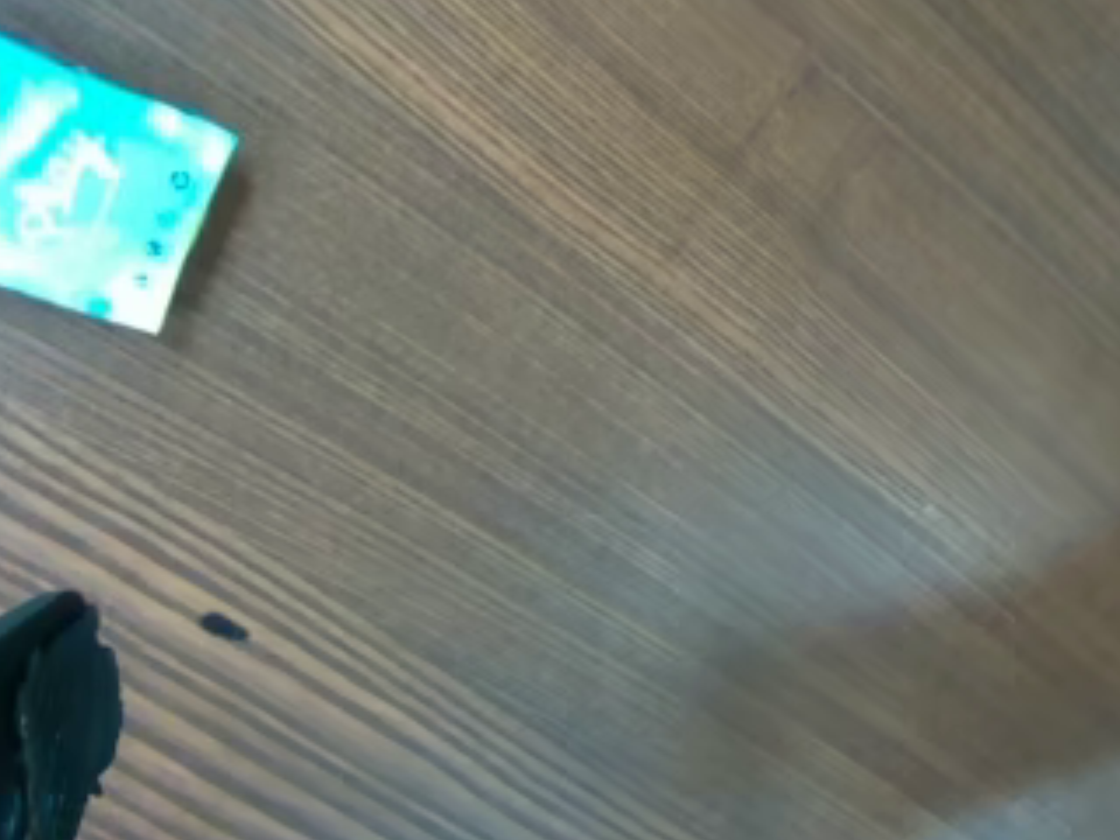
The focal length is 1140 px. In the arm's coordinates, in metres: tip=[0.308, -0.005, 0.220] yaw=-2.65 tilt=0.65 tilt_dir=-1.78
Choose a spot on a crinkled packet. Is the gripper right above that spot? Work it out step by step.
Crinkled packet: at (22, 176)
Spot straight below the gripper: (290, 391)
Offset right in the image ≈ -0.063 m
Offset up in the image ≈ 0.053 m
Image right, in the arm's axes = (cos(yaw), sin(yaw)) = (cos(-2.65), sin(-2.65)) = (-0.882, -0.472)
Image up, in the arm's axes = (-sin(yaw), cos(yaw)) = (0.472, -0.882)
Move = offset right · image right + offset up · image up = -0.063 · (-0.882, -0.472) + 0.053 · (0.472, -0.882) = (0.081, -0.017) m
New position = tip + move = (0.308, -0.005) + (0.081, -0.017) = (0.389, -0.022) m
Length of the move = √(0.081² + (-0.017)²) = 0.083 m
Lined up (within 0.02 m)? 0.083 ≥ 0.02, so no
